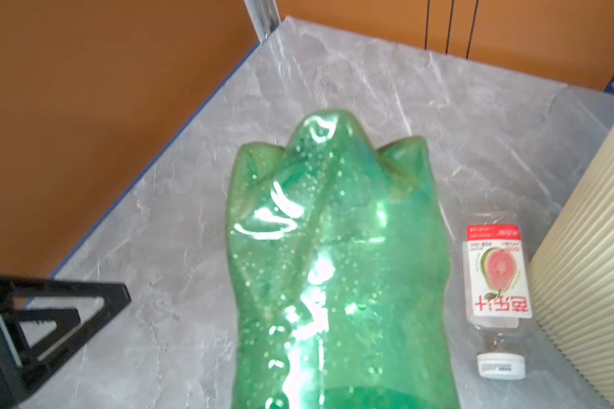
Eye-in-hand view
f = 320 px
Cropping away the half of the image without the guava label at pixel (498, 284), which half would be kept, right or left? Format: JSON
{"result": "right"}
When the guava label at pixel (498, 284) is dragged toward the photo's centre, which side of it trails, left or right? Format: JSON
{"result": "right"}
